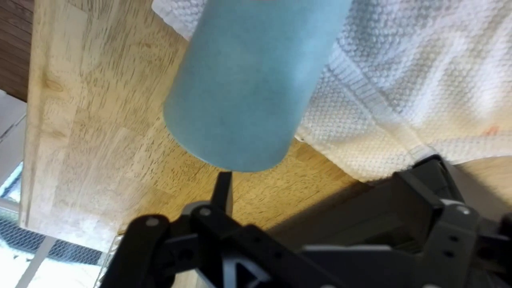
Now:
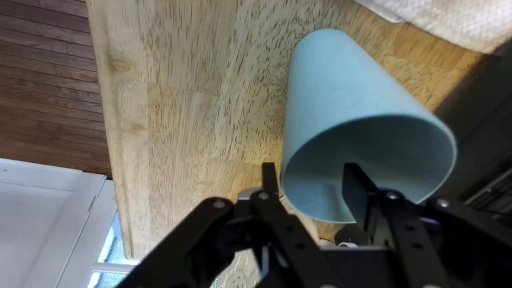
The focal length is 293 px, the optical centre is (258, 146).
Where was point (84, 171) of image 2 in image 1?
[8, 93]
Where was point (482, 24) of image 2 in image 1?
[360, 164]
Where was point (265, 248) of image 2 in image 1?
on the gripper
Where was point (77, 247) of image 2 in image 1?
out of view
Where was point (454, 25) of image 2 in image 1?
[342, 157]
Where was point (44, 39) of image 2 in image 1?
out of view
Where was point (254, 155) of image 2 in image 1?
[165, 185]
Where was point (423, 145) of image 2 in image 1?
hidden
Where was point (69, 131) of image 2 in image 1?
[2, 47]
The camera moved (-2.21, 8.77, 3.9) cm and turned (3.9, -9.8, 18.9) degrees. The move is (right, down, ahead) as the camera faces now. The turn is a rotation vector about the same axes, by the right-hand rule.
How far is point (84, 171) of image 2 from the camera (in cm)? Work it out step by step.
Match in image 1: (8, 93)
Lens distortion: small
With the camera's turn undone = (8, 93) rotated by (-3.9, 9.8, -18.9) degrees = (84, 184)
Shift in y = 184 - 171 = 13 px
Pixels from centre = 184 - 146 = 38 px
Depth = (focal length * move down - pixels from centre * move ahead) / shift = (293 * 8.77 - 38 * 3.9) / 13 = (2569.61 - 148.2) / 13 = 2421.41 / 13 = 186.3 cm
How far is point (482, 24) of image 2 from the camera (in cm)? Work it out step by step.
Match in image 1: (360, 164)
Lens distortion: small
With the camera's turn undone = (360, 164) rotated by (-3.9, 9.8, -18.9) degrees = (424, 140)
Shift in y = 140 - 24 = 116 px
Pixels from centre = 140 - 146 = -6 px
Depth = (focal length * move down - pixels from centre * move ahead) / shift = (293 * 8.77 - (-6) * 3.9) / 116 = (2569.61 - (-23.4)) / 116 = 2593.01 / 116 = 22.4 cm
